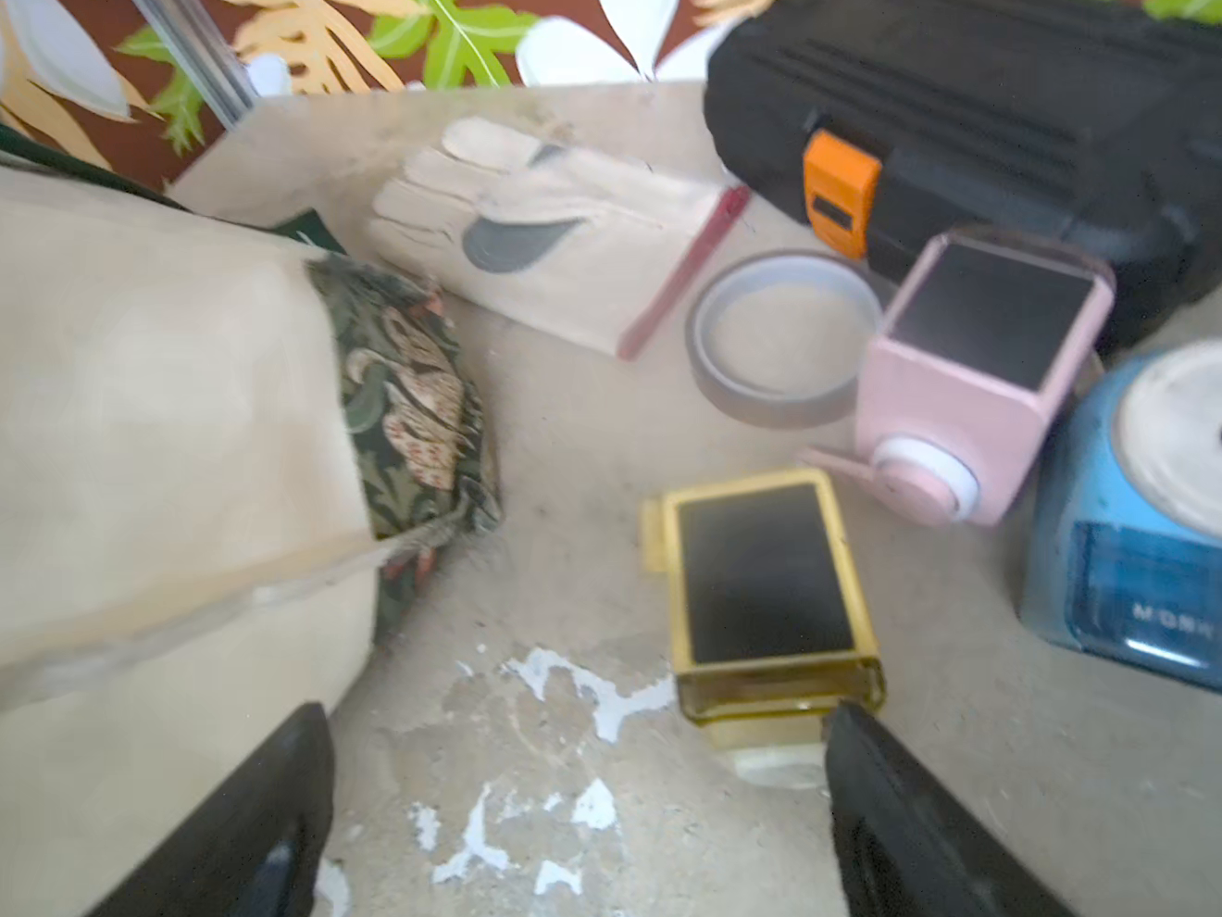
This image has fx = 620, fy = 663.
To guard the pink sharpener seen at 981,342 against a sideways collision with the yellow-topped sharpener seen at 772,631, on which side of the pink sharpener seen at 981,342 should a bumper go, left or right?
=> left
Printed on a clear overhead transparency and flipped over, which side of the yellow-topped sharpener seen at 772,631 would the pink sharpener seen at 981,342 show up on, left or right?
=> left
